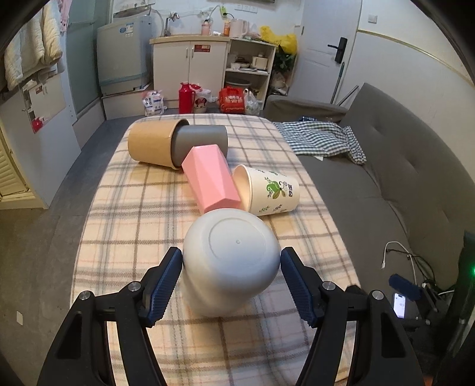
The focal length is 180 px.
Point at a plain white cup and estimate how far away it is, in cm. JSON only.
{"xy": [232, 258], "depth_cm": 10.2}
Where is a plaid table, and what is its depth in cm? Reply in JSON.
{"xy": [134, 208], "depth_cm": 24.1}
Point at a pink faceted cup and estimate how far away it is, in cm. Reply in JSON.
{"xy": [211, 181], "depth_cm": 22.0}
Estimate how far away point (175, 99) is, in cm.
159.1
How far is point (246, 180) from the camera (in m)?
0.224
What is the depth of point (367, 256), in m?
0.461
